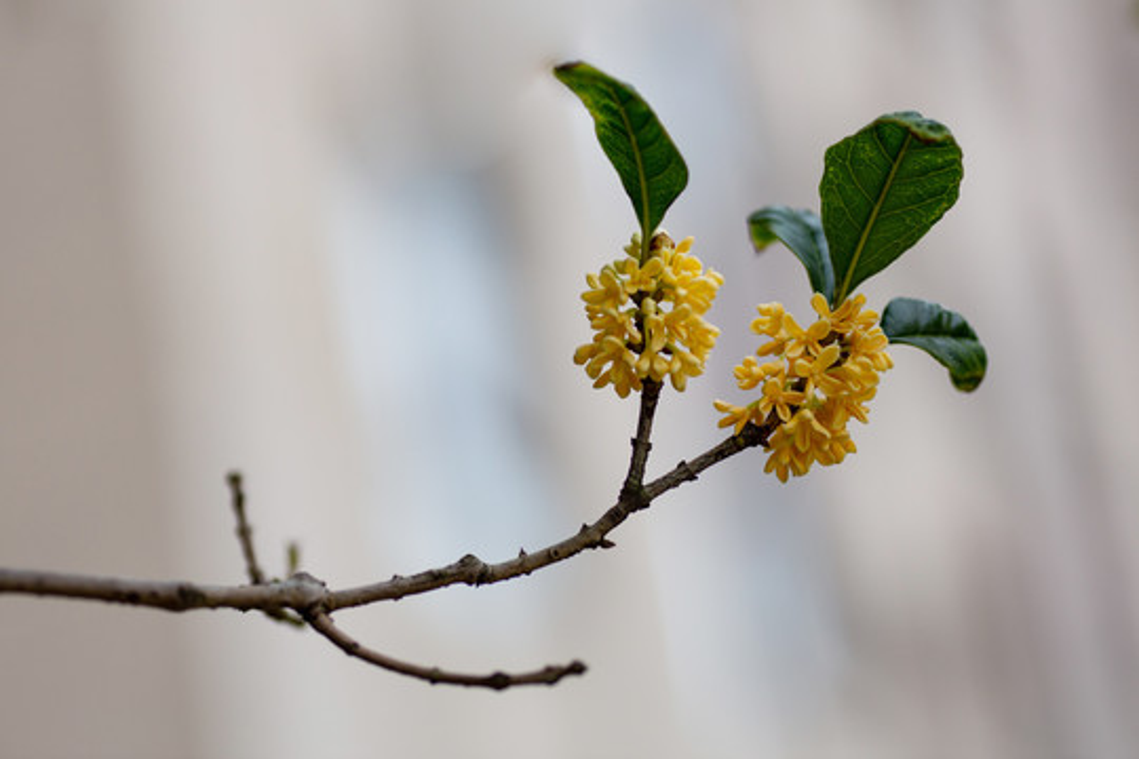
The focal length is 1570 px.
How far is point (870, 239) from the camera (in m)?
0.330
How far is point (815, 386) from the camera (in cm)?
30.7
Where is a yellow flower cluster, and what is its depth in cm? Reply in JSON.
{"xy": [811, 382], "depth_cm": 30.6}
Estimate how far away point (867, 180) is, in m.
0.322
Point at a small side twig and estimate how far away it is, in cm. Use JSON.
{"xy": [435, 671], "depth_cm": 27.2}
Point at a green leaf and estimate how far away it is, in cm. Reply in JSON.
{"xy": [884, 192], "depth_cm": 32.3}
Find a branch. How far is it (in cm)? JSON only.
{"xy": [553, 551], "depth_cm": 28.1}
